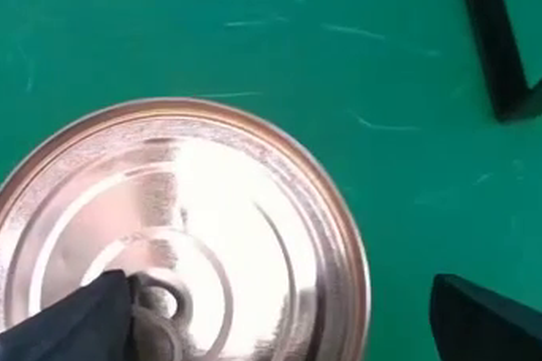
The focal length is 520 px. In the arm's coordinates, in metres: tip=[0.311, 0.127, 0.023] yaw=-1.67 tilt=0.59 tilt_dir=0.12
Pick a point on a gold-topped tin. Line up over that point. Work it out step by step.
Gold-topped tin: pixel (165, 288)
Going straight down, the gripper lands at: (291, 305)
Offset right in the image ≈ -0.026 m
Offset up in the image ≈ 0.003 m
Image right, in the arm's axes = (cos(yaw), sin(yaw)) = (cos(-1.67), sin(-1.67)) = (-0.099, -0.995)
Image up, in the arm's axes = (-sin(yaw), cos(yaw)) = (0.995, -0.099)
Move = offset right · image right + offset up · image up = -0.026 · (-0.099, -0.995) + 0.003 · (0.995, -0.099) = (0.006, 0.026) m
Goal = tip + move = (0.311, 0.127) + (0.006, 0.026) = (0.317, 0.153) m
Distance to move = √(0.006² + 0.026²) = 0.027 m
Lined up before moving (within 0.02 m)? 0.027 ≥ 0.02, so no
